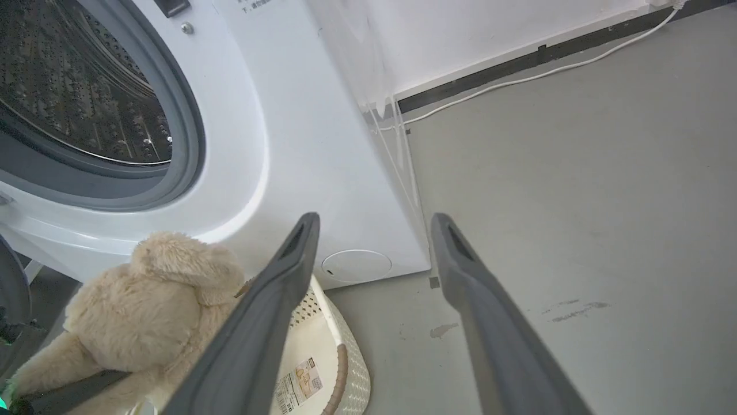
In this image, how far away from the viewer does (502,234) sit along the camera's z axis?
50.1 cm

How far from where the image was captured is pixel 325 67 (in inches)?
8.69

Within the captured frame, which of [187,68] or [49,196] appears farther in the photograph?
[49,196]

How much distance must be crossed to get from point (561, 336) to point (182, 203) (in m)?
0.544

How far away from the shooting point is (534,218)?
49.5 centimetres

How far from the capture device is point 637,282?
0.379 meters

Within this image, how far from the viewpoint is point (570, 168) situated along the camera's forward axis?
0.525m

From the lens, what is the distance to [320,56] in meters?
0.215

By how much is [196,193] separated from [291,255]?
0.331 m

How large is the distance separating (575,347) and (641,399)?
0.081m

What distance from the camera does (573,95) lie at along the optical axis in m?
0.628

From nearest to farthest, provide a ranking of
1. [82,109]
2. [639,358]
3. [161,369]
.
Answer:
1. [161,369]
2. [639,358]
3. [82,109]

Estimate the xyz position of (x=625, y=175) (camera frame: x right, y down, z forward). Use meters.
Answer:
(0.457, -0.049, 0.476)

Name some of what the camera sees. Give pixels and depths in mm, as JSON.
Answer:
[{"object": "shiny perforated drum", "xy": [74, 87], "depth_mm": 403}, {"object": "round cap", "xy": [356, 266], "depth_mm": 458}, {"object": "grey door seal", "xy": [192, 139], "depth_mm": 293}]

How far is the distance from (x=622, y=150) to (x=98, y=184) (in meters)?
0.867

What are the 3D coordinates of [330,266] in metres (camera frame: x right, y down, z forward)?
(-0.056, 0.100, 0.453)

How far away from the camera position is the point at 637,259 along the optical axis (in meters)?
0.395

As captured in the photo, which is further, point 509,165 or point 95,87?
point 509,165
